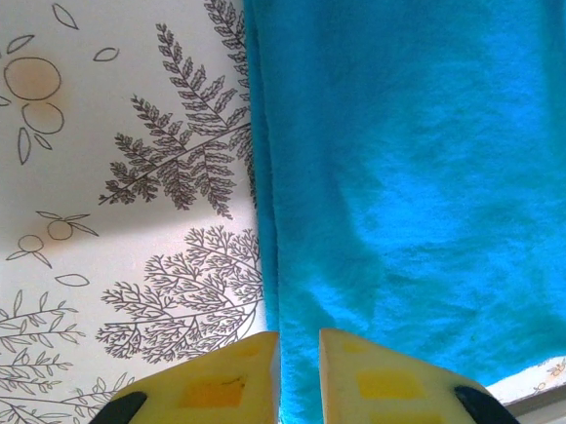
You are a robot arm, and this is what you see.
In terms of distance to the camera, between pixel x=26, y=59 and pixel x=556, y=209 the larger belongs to pixel x=556, y=209.
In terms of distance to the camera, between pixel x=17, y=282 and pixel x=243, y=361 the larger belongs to pixel x=17, y=282.
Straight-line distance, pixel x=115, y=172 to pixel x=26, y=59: 1.4 inches.
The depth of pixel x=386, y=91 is 4.7 inches.
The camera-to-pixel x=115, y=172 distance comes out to 4.5 inches.
